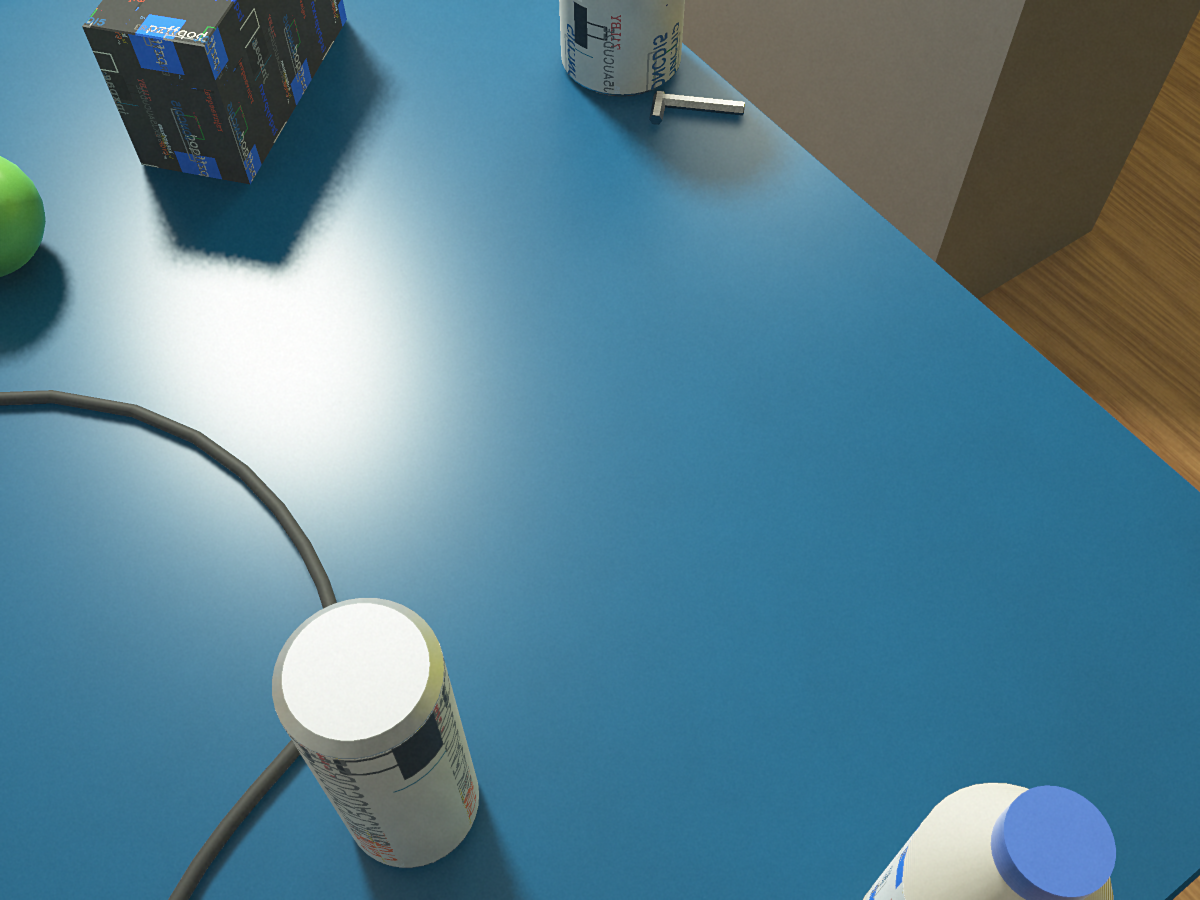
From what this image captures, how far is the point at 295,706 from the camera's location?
35.2cm

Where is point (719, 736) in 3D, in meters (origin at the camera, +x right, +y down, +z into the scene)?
(0.050, 0.119, 0.486)

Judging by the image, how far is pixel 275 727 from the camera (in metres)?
0.488

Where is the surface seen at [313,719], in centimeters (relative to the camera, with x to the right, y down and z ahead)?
(-8.6, 8.1, 35.0)

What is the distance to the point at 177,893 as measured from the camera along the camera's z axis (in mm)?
445

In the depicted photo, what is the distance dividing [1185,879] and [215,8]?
23.60 inches

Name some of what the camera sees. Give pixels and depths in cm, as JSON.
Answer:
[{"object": "box", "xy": [210, 75], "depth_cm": 60.3}, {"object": "hex key", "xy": [691, 104], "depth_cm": 69.7}]

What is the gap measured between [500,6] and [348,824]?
0.540 meters

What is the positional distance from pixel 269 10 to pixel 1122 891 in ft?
1.959

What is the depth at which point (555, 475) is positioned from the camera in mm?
557

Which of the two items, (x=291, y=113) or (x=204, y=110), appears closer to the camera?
(x=204, y=110)

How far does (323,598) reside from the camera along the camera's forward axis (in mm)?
514

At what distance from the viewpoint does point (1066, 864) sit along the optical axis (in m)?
0.316

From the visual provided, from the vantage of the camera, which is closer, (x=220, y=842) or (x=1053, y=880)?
(x=1053, y=880)

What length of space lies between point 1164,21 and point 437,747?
143.0 centimetres

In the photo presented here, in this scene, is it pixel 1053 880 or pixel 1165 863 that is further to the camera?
pixel 1165 863

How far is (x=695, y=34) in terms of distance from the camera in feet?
5.714

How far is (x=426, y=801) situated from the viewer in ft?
1.309
